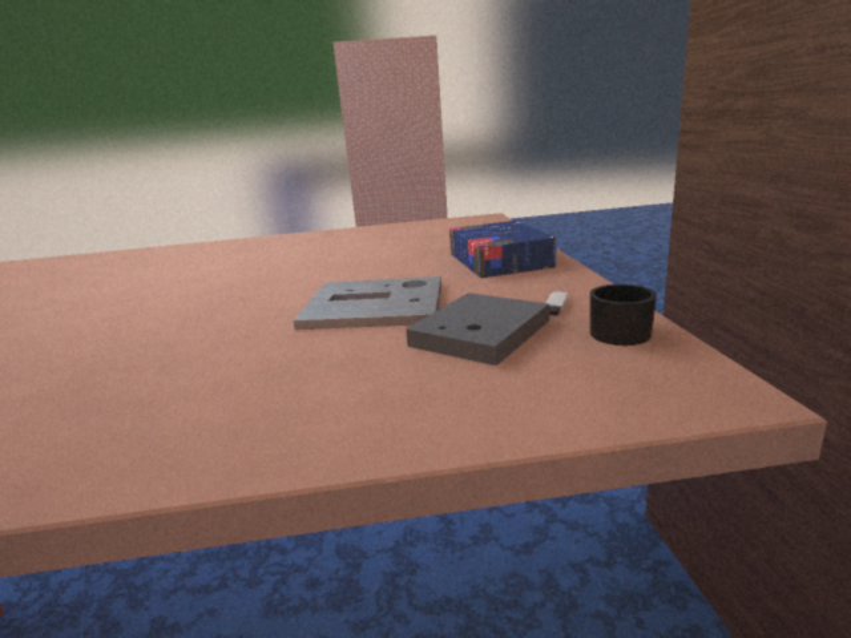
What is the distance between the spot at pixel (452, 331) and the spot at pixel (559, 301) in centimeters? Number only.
13
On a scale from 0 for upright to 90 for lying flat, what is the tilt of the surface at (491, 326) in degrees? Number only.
90
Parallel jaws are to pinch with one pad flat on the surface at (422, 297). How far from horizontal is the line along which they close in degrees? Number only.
88
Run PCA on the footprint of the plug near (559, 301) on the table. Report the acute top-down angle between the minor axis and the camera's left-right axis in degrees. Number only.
24
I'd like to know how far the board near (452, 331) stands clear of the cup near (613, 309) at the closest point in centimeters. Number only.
4
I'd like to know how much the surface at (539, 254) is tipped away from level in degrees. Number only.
90
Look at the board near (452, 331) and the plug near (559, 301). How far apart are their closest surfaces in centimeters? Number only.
1
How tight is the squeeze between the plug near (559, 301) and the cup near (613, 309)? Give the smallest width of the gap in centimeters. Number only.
4
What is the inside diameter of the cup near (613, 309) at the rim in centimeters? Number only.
4
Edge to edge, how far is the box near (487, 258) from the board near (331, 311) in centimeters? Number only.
5
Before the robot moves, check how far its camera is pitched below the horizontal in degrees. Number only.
21
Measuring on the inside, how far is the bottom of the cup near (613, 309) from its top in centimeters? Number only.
3
